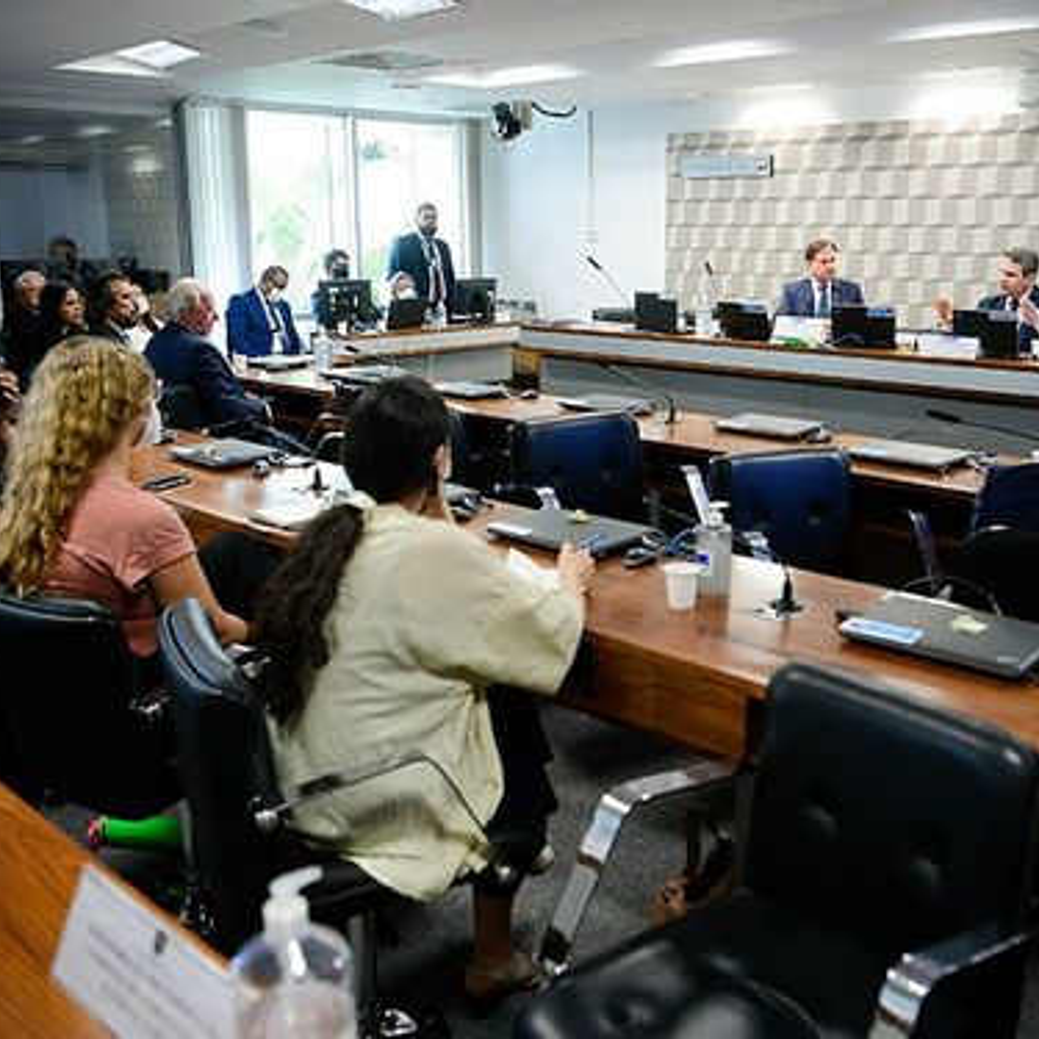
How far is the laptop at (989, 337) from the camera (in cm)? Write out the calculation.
Endpoints: (951, 330), (1018, 330)
Actual span ≈ 28.4 cm
Span in pixels = 1018 - 951 = 67 px
Focal length ≈ 1180 px
Distance from the camera = focal length * actual span / span in pixels = 1180 * 28.4 / 67 = 500.2 cm
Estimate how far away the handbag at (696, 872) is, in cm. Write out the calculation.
Endpoints: (708, 805), (668, 921)
Actual span ≈ 23.9 cm
Span in pixels = sqrt((708 - 668)^2 + (921 - 805)^2) = 123 px
Distance from the camera = focal length * actual span / span in pixels = 1180 * 23.9 / 123 = 229.3 cm
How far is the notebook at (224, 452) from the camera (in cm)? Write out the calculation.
Endpoints: (169, 453), (279, 453)
Actual span ≈ 35.0 cm
Span in pixels = 279 - 169 = 110 px
Distance from the camera = focal length * actual span / span in pixels = 1180 * 35.0 / 110 = 375.5 cm
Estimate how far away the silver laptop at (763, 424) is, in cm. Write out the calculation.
Endpoints: (716, 419), (823, 433)
Actual span ≈ 39.6 cm
Span in pixels = sqrt((823 - 716)^2 + (433 - 419)^2) = 108 px
Distance from the camera = focal length * actual span / span in pixels = 1180 * 39.6 / 108 = 432.7 cm
